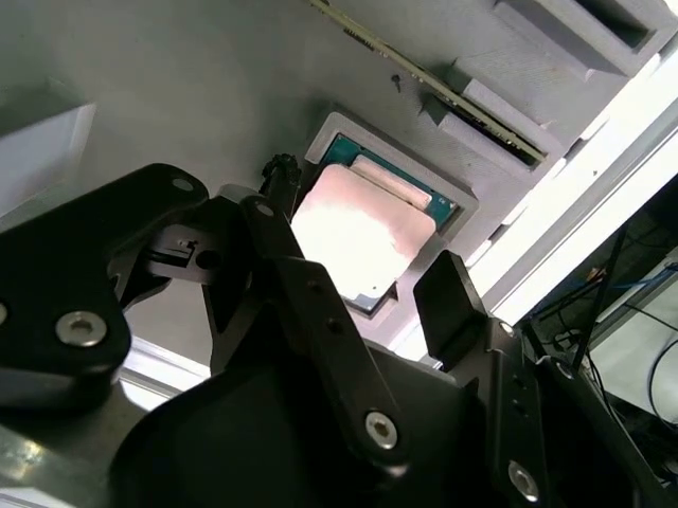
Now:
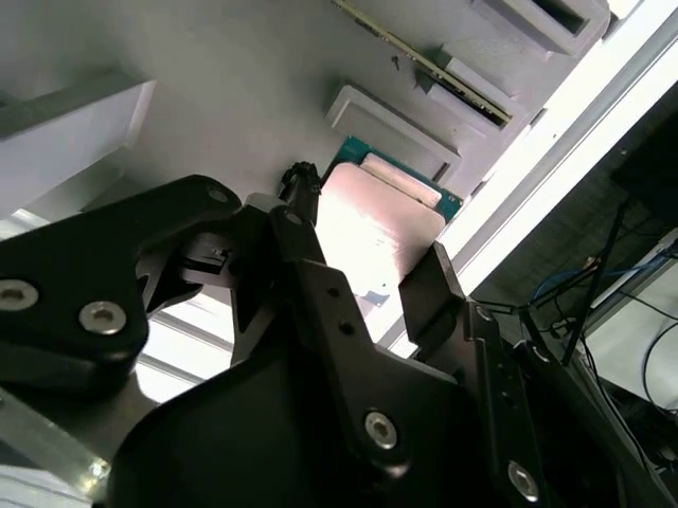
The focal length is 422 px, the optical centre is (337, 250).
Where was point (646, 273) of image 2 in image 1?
[653, 286]
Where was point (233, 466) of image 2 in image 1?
on the gripper
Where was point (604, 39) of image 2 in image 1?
[663, 56]
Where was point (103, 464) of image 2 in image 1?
on the gripper
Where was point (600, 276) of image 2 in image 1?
[605, 289]
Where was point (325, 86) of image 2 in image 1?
[309, 110]
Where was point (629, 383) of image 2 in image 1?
[635, 397]
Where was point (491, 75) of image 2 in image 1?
[515, 98]
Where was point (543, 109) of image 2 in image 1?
[581, 140]
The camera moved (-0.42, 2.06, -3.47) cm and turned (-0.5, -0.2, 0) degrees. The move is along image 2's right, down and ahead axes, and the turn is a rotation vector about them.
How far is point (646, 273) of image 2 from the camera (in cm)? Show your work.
In image 1: (653, 286)
Lens distortion: small
With the camera's turn undone = (653, 286) rotated by (0.5, 0.2, 0) degrees = (655, 282)
Disparity in x = 655 − 646 = 9 px, too small to triangulate
Depth by eye ≈ 109.4 cm
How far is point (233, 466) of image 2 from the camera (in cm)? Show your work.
In image 1: it moves with the camera, so can't triangulate
Depth by eye ≈ 5.8 cm
